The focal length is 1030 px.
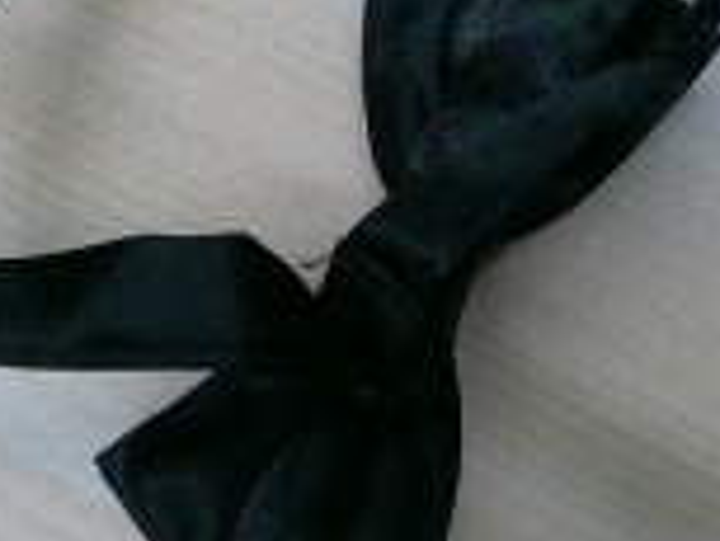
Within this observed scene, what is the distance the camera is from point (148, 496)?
0.442 feet

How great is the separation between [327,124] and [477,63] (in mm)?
25

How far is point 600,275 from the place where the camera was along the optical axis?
14.2 centimetres

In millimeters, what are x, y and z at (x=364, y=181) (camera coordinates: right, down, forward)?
(1, -13, 147)

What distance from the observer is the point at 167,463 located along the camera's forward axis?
0.442 ft

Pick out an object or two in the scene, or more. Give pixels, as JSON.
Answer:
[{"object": "black bow tie", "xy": [407, 294]}]

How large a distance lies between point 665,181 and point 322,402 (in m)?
0.06

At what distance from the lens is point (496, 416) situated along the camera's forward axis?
0.14 metres

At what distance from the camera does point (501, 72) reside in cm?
13.3

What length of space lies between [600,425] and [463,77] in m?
0.05

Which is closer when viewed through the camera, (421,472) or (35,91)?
(421,472)

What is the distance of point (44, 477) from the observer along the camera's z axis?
150mm

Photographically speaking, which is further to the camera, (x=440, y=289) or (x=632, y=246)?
(x=632, y=246)

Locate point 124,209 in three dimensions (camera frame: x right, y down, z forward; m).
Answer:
(-0.035, -0.009, 0.152)

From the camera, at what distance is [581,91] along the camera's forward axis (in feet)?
0.41

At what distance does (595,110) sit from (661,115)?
0.01m

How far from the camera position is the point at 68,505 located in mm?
149
